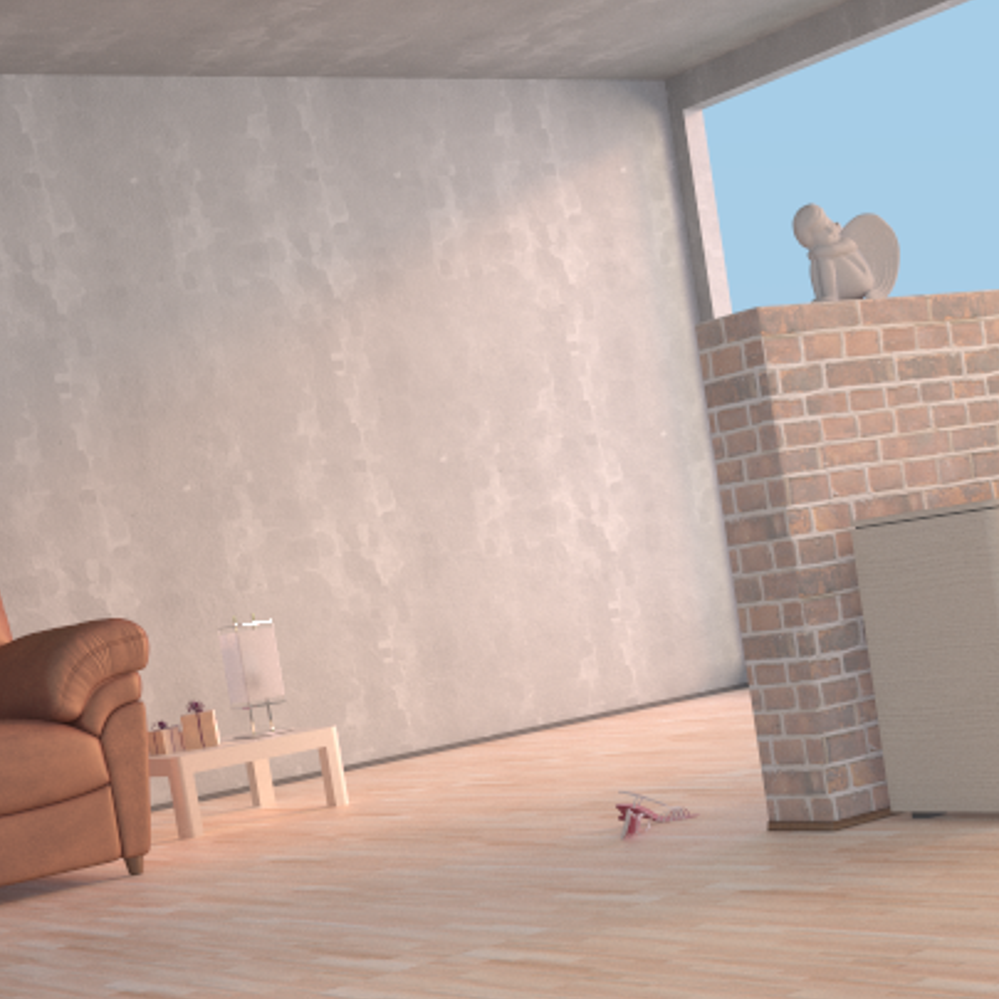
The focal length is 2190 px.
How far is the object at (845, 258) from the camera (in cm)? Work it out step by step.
Edges: (797, 241), (898, 241)
Actual span ≈ 21.1 cm
Span in pixels = 898 − 797 = 101 px
Distance from the camera = focal length × actual span / span in pixels = 2190 × 21.1 / 101 = 457.5 cm
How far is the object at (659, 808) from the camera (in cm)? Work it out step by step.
Edges: (615, 803), (696, 814)
Actual span ≈ 18.6 cm
Span in pixels = √((696 − 615)² + (814 − 803)²) = 82 px
Distance from the camera = focal length × actual span / span in pixels = 2190 × 18.6 / 82 = 496.8 cm
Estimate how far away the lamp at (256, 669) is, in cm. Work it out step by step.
Edges: (254, 619), (273, 732)
Actual span ≈ 35.2 cm
Span in pixels = √((273 − 254)² + (732 − 619)²) = 115 px
Distance from the camera = focal length × actual span / span in pixels = 2190 × 35.2 / 115 = 670.3 cm
